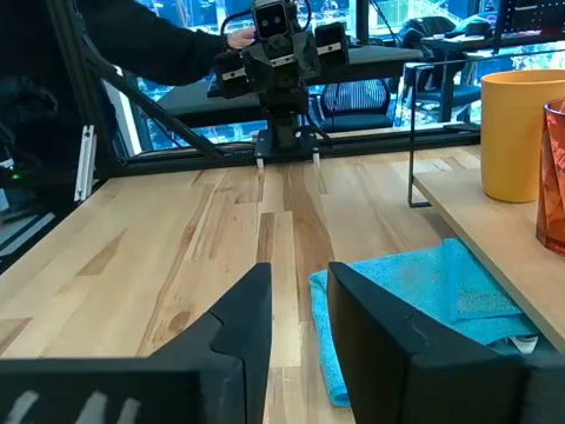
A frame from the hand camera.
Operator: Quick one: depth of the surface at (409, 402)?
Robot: 2.3 in.
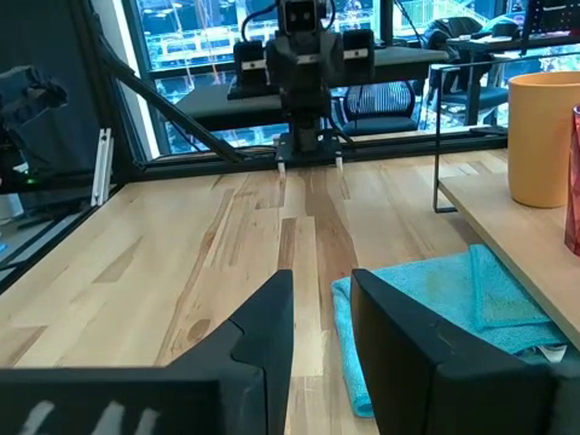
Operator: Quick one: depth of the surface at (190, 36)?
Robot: 141.3 in.
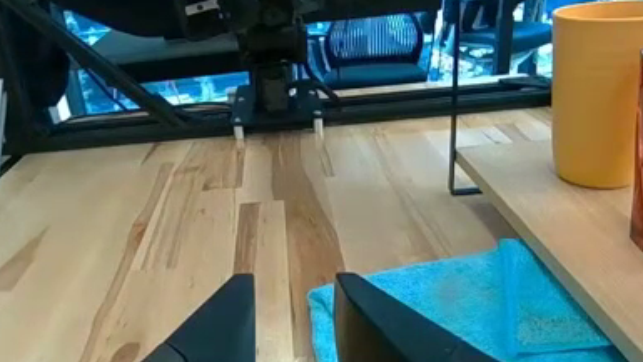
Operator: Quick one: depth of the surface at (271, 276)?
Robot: 16.5 in.
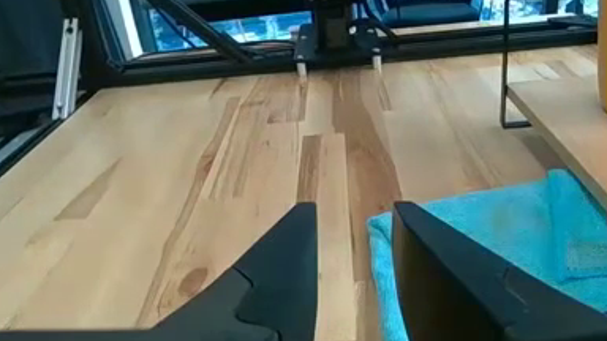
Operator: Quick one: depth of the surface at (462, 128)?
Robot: 20.7 in.
